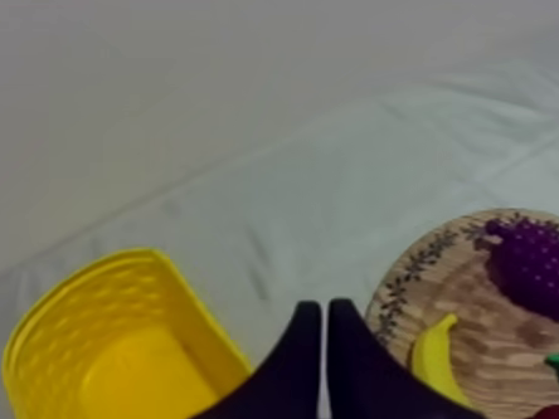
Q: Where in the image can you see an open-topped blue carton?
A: open-topped blue carton not found
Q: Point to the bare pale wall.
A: <203, 66>
